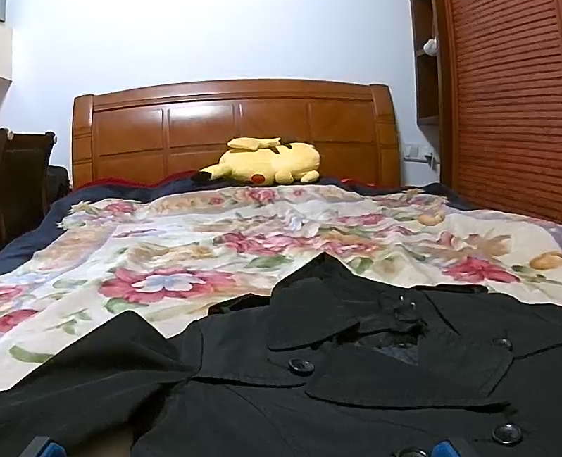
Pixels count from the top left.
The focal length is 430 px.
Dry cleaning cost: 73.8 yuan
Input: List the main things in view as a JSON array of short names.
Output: ["black coat", "bed", "floral bedspread", "wooden headboard", "yellow plush toy", "slatted reddish-brown panel", "white wall"]
Input: The floral bedspread at pixel (189, 243) is how far from the camera, in m? Return JSON.
Output: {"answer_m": 0.908}
Input: which of the spot at pixel (533, 205) and the wooden headboard at pixel (238, 131) does the camera see from farther away
Return JSON.
Output: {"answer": "wooden headboard at pixel (238, 131)"}
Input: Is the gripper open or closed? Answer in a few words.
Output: It is open.
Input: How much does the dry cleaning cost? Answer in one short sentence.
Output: The dry cleaning costs 73.8 yuan.
Input: Depth-wise, which is further back, the spot at pixel (391, 341) or the spot at pixel (160, 128)? Return JSON.
Output: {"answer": "spot at pixel (160, 128)"}
Input: So how much further back is the yellow plush toy at pixel (266, 163) than the spot at pixel (431, 374), then, in m? Return JSON.
Output: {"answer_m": 1.294}
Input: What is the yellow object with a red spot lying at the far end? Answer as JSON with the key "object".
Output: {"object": "plush toy"}
